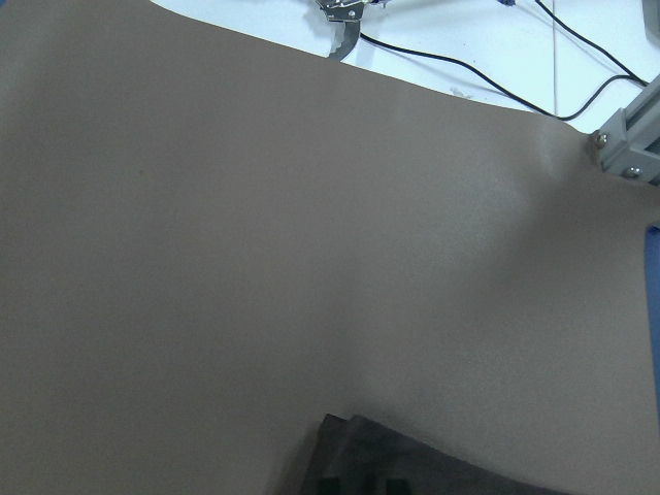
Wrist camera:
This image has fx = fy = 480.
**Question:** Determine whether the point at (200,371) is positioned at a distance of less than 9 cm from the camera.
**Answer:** No.

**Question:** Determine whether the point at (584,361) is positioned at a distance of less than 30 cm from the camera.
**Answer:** Yes.

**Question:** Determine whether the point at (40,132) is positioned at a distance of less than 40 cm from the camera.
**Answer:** Yes.

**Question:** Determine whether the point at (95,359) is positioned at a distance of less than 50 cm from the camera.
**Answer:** Yes.

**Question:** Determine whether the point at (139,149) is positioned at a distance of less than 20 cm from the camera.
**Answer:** No.

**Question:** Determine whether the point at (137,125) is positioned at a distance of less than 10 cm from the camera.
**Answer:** No.

